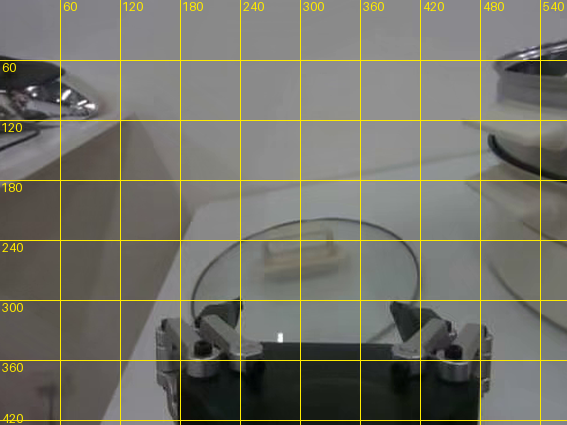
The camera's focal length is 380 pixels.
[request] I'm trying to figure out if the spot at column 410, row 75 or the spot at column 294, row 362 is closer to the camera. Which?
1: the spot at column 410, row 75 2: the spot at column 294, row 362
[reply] 2
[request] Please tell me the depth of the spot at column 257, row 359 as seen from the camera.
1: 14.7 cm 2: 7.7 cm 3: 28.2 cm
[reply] 1
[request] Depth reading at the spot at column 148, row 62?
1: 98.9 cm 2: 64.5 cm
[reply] 2
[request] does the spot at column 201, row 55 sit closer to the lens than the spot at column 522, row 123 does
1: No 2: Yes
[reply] 1
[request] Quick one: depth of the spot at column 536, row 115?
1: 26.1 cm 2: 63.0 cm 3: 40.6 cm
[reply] 1
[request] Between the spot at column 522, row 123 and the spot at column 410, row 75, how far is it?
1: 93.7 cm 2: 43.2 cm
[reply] 2
